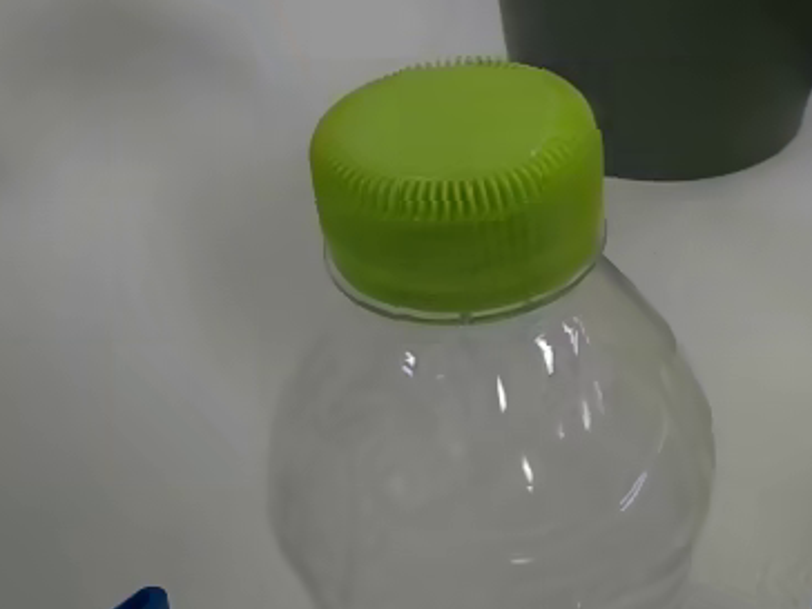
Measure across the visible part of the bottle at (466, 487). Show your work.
Real span ≈ 15.7 cm
Endpoints: (271, 461), (702, 519)
Apparent span = √((702 - 271)² + (519 - 461)²) = 435 px
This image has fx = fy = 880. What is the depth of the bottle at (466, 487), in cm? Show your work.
Depth = focal length × real span / apparent span = 880 × 15.7 / 435 = 31.8 cm
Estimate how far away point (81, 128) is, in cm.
51.5
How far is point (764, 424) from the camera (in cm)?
32.6
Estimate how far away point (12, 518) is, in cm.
30.9
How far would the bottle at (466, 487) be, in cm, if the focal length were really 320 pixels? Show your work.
Depth = focal length × real span / apparent span = 320 × 15.7 / 435 = 11.5 cm
